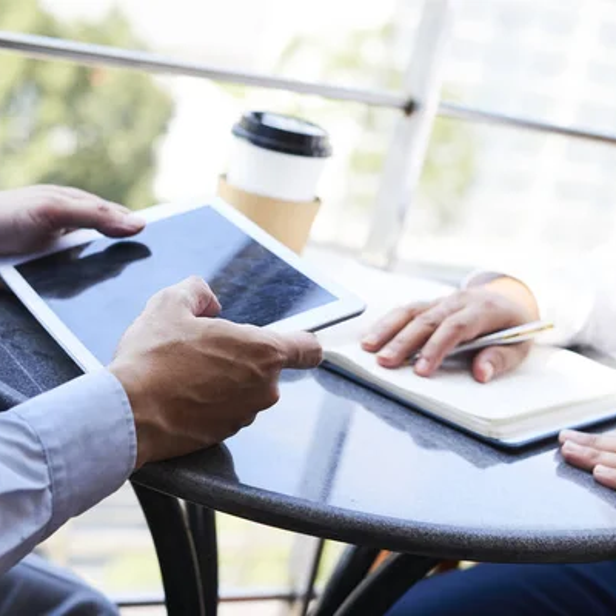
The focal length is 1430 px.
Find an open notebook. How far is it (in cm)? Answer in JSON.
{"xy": [492, 402], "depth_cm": 100.6}
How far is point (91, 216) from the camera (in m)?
1.079
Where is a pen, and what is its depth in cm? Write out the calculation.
Location: (499, 338)
Edge pixels: (410, 361), (553, 324)
Size in pixels = √((553 − 410)² + (361 − 324)²) = 148 px
Actual size ≈ 11.2 cm
Depth = focal length × actual size / size in pixels = 1430 × 11.2 / 148 = 108.2 cm
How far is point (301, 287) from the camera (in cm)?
100.3
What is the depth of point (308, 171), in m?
1.151
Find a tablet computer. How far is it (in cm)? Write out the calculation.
Location: (159, 261)
Edge pixels: (5, 282), (356, 297)
Size in pixels = √((356 − 5)² + (297 − 282)²) = 351 px
Actual size ≈ 25.3 cm
Depth = focal length × actual size / size in pixels = 1430 × 25.3 / 351 = 103.1 cm
